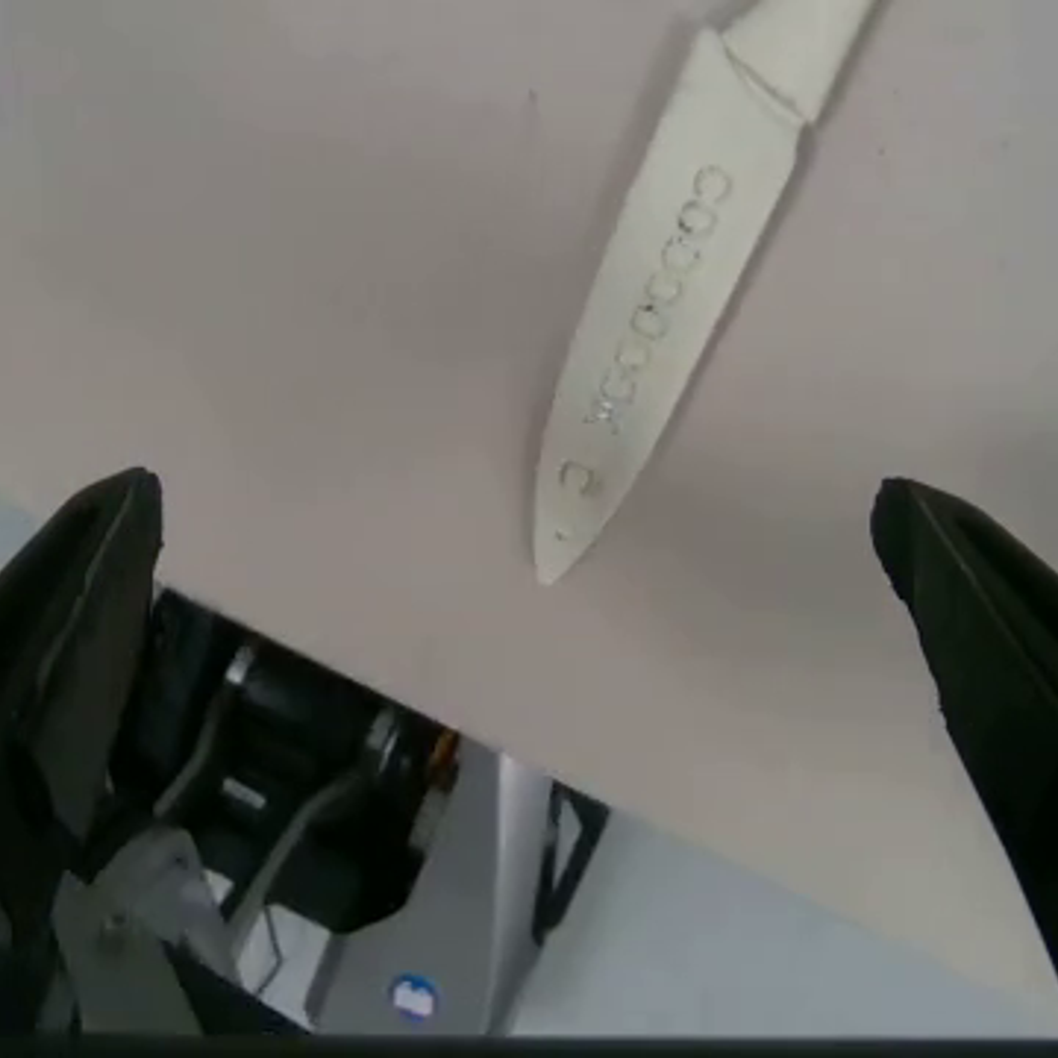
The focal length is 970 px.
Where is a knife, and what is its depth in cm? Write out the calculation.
Pixel: (662, 265)
Edge pixels: (605, 244), (730, 303)
Size in pixels = sqrt((730 - 605)^2 + (303 - 244)^2) = 138 px
Actual size ≈ 3.2 cm
Depth = focal length * actual size / size in pixels = 970 * 3.2 / 138 = 22.5 cm
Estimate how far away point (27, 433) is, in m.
0.272
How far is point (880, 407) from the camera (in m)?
0.217
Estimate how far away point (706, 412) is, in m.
0.226
